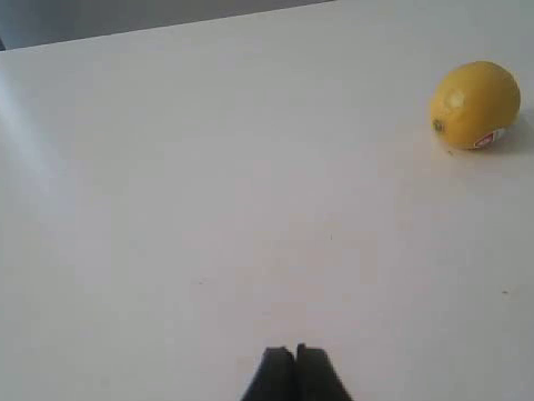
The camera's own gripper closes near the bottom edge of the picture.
To touch the lemon at pixel <474, 104>, the robot must shift its gripper 4.8 in to the right, 1.2 in up and 10.6 in forward.
